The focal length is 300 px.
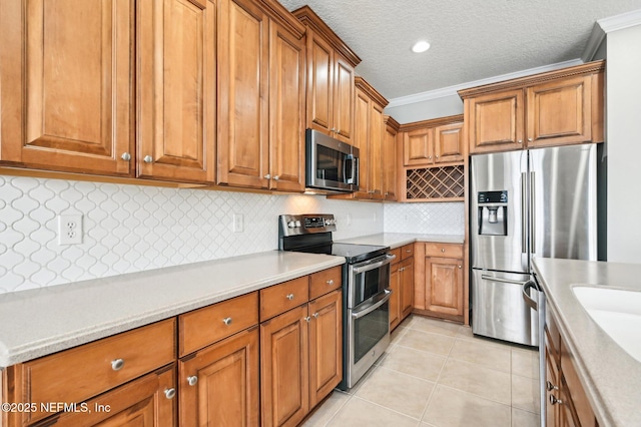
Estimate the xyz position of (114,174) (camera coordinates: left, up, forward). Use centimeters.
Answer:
(79, 15, 113)

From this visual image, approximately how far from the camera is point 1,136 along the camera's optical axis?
0.87m

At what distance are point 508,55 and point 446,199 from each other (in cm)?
155

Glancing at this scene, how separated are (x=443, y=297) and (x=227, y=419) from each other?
105 inches

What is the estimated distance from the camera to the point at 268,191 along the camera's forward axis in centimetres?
193

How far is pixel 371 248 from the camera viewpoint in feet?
7.81

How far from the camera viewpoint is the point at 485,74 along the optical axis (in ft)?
10.6

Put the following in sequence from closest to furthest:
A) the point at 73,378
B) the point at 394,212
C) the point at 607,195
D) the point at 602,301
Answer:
the point at 73,378
the point at 602,301
the point at 607,195
the point at 394,212

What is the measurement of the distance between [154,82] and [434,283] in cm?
313

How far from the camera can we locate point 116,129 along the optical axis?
1120 millimetres

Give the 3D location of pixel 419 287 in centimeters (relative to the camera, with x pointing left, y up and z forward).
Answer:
(-113, -84, 338)

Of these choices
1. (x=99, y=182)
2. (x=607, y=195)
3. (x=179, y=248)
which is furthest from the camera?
(x=607, y=195)

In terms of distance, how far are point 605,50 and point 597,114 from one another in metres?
0.51

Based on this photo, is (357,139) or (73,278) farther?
(357,139)

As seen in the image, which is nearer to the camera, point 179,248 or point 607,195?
point 179,248

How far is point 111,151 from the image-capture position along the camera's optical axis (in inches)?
43.7

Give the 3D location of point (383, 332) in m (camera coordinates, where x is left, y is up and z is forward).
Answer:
(-0.51, -0.97, 2.43)

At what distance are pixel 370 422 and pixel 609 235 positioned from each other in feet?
7.71

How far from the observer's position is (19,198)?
1130 mm

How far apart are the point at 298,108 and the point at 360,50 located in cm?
125

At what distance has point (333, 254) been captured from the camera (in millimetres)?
2139

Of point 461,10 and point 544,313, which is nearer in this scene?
point 544,313

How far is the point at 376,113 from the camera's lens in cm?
320
